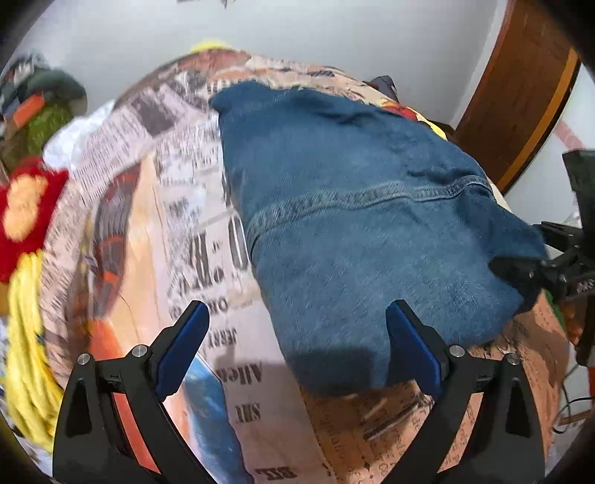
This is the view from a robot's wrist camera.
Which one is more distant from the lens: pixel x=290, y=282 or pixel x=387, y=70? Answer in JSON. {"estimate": "pixel x=387, y=70"}
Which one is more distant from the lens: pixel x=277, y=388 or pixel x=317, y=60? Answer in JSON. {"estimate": "pixel x=317, y=60"}
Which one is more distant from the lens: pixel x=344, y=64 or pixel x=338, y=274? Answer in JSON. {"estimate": "pixel x=344, y=64"}
